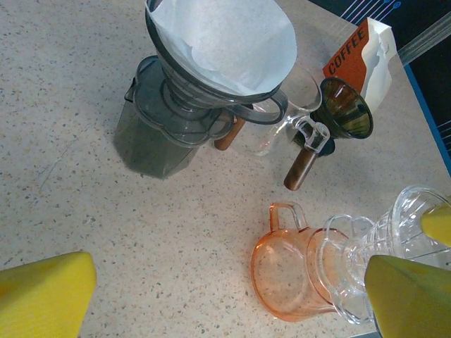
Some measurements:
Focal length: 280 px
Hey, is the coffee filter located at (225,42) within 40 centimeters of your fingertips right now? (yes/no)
yes
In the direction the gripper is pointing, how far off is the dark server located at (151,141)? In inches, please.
6.2 inches
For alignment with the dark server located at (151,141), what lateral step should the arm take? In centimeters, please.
left by 6.9 centimeters
